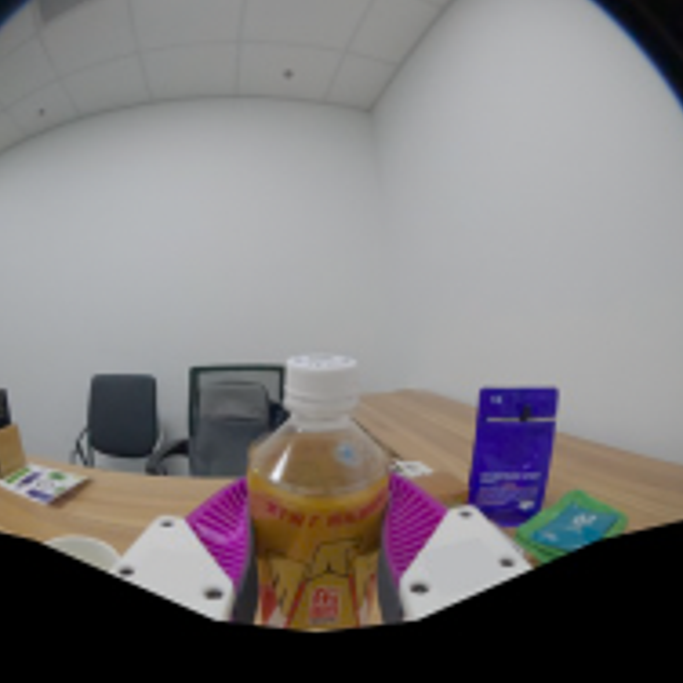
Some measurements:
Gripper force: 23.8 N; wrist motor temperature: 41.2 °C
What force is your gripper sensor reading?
23.8 N
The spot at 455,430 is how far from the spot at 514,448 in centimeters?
48.6
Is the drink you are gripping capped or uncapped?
Capped
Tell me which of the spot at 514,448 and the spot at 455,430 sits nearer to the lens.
spot at 514,448
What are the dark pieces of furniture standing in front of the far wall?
Office chairs
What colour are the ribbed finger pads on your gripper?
Magenta purple
